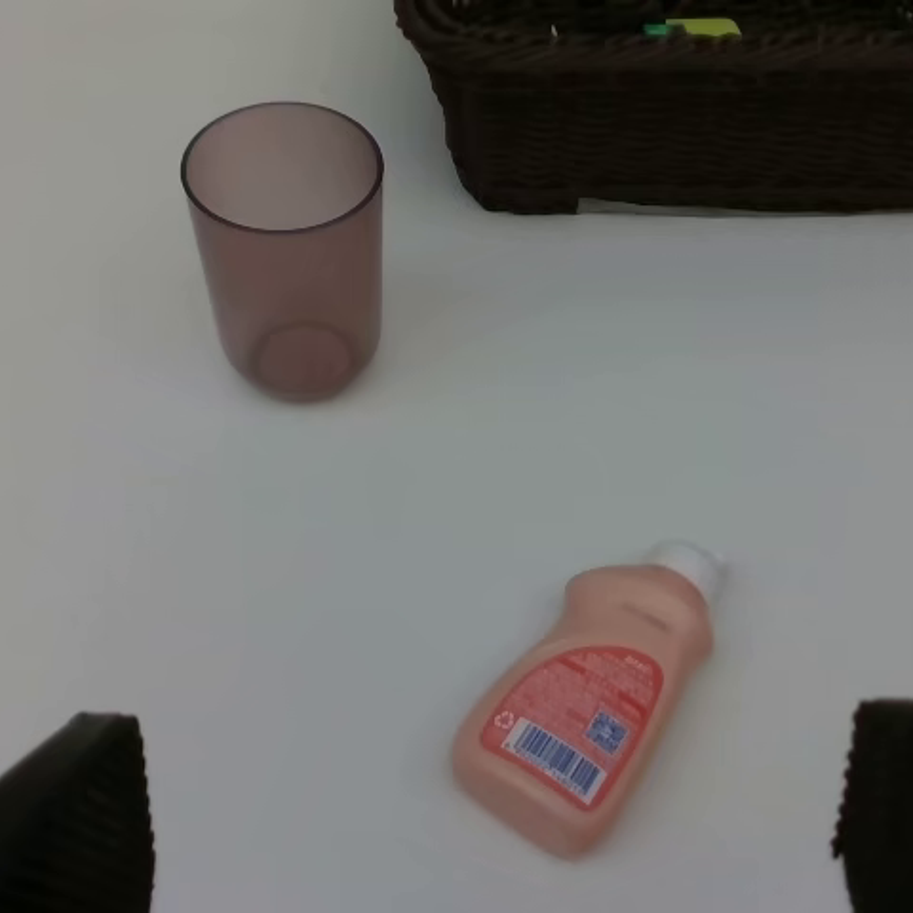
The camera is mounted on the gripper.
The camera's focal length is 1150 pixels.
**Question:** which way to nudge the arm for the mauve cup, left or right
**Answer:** Left

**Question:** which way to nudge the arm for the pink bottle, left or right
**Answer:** Right

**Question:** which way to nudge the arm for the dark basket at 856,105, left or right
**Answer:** Right

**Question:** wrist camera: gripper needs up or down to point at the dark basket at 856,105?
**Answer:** Up

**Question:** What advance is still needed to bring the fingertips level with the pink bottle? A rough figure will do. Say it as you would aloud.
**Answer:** Nineteen centimetres

